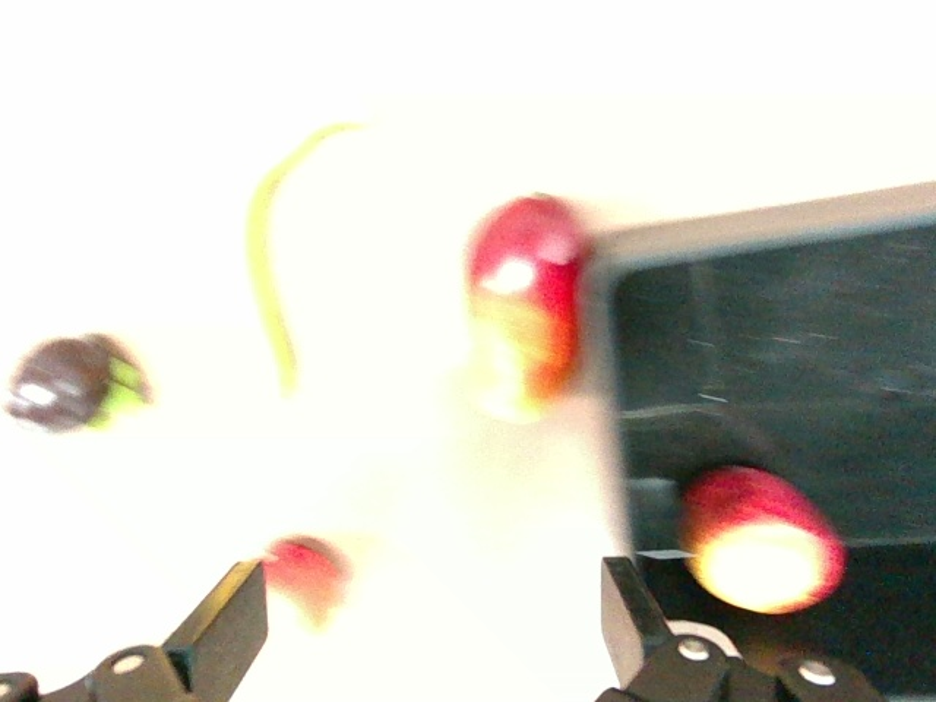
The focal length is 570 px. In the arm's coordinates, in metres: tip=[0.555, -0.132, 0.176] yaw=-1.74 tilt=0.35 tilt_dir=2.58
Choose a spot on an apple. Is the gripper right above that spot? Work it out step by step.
Apple: pixel (528, 249)
Spot straight below the gripper: (488, 372)
Offset right in the image ≈ 0.019 m
Offset up in the image ≈ 0.064 m
Image right, in the arm's axes = (cos(yaw), sin(yaw)) = (cos(-1.74), sin(-1.74)) = (-0.168, -0.986)
Image up, in the arm's axes = (-sin(yaw), cos(yaw)) = (0.986, -0.168)
Move = offset right * image right + offset up * image up = 0.019 * (-0.168, -0.986) + 0.064 * (0.986, -0.168) = (0.060, -0.029) m
Goal = tip + move = (0.555, -0.132) + (0.060, -0.029) = (0.615, -0.161) m
Length of the move = sqrt(0.060^2 + (-0.029)^2) = 0.067 m
Lined up (within 0.02 m)? 0.067 >= 0.02, so no
